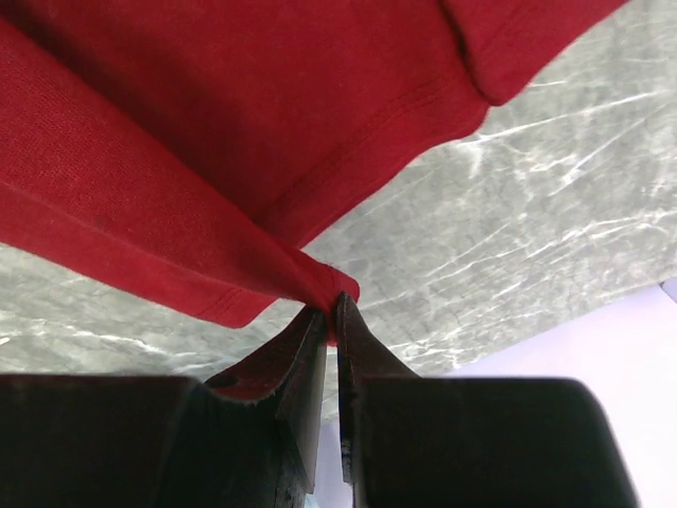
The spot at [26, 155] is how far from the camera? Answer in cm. 11.1
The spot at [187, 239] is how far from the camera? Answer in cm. 14.0
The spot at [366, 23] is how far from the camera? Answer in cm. 12.4
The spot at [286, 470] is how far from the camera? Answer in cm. 6.4
